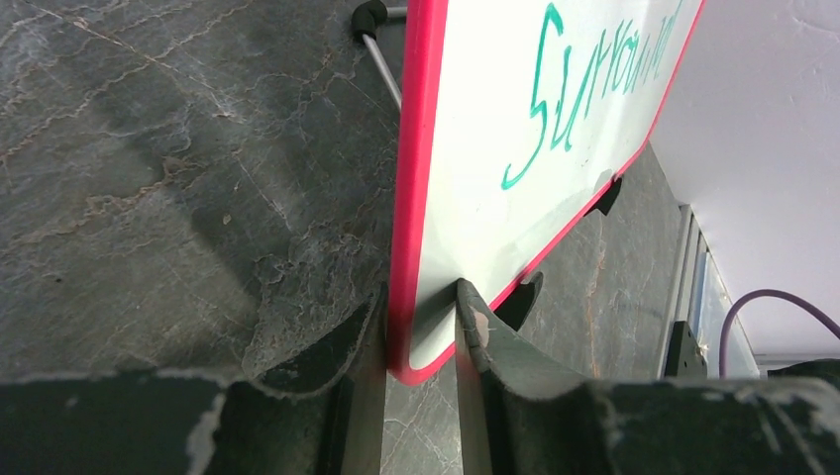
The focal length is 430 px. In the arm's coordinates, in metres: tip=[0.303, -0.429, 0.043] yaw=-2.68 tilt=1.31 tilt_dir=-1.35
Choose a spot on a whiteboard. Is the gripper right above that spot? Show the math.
Whiteboard: at (538, 76)
Spot straight below the gripper: (364, 306)
Error right in the image ≈ 0.005 m
Error up in the image ≈ 0.062 m
Image right, in the arm's axes = (cos(yaw), sin(yaw)) = (cos(-2.68), sin(-2.68)) = (-0.895, -0.445)
Image up, in the arm's axes = (-sin(yaw), cos(yaw)) = (0.445, -0.895)
Move = error right · image right + error up · image up = 0.005 · (-0.895, -0.445) + 0.062 · (0.445, -0.895) = (0.023, -0.058) m
Target = tip + move = (0.303, -0.429) + (0.023, -0.058) = (0.326, -0.487) m
Length of the move = √(0.023² + (-0.058)²) = 0.062 m
Lined up (within 0.02 m)? 0.062 ≥ 0.02, so no
